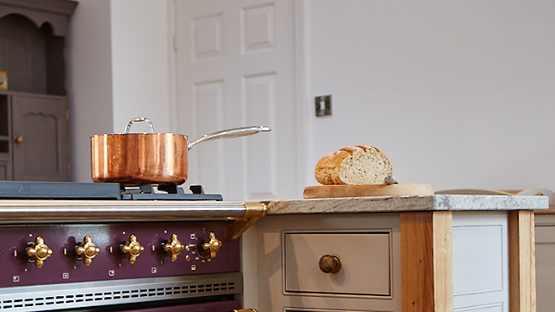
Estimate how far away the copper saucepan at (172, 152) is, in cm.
189.8
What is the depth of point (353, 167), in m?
2.04
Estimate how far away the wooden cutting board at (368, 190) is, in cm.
196.5
